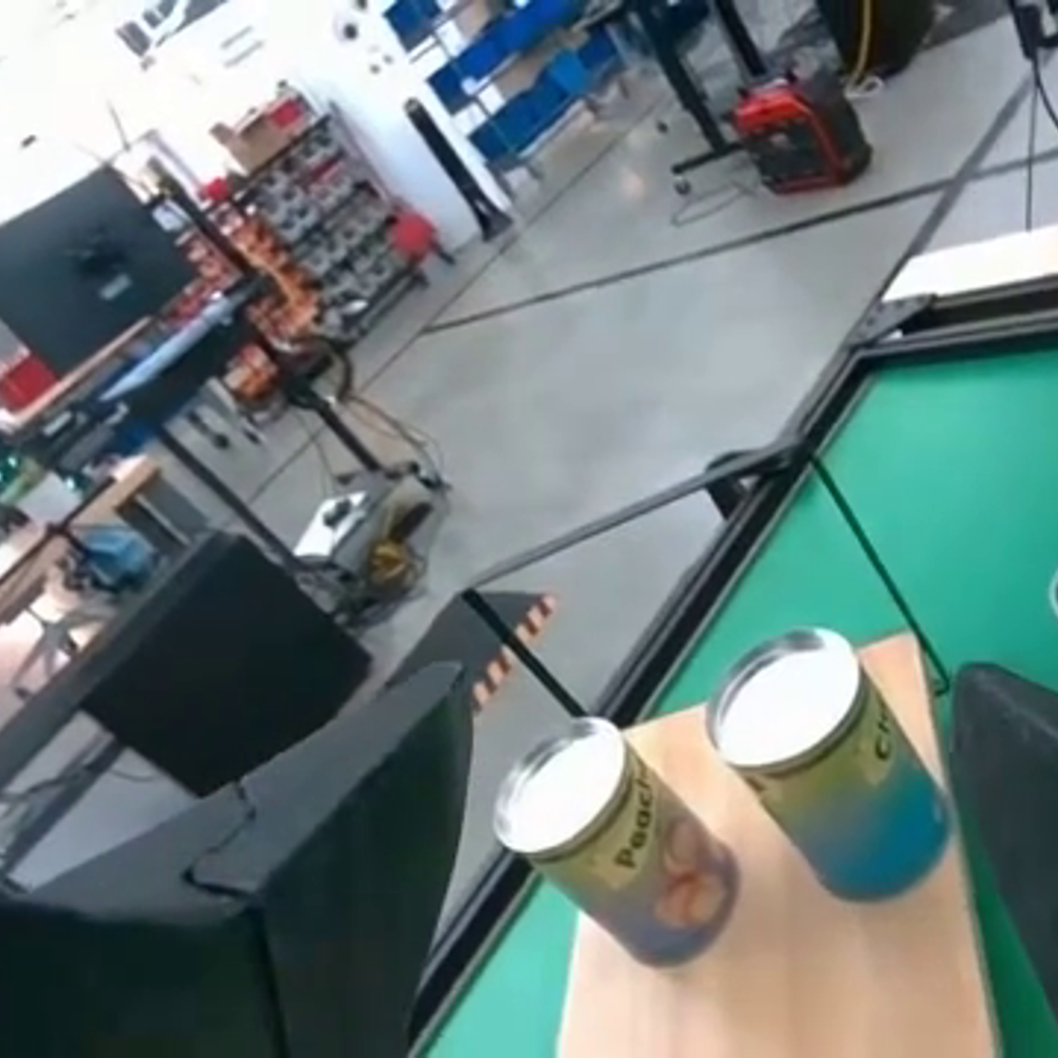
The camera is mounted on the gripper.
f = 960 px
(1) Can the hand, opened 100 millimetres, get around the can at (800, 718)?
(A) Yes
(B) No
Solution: A
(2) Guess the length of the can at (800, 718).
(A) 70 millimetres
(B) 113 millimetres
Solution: B
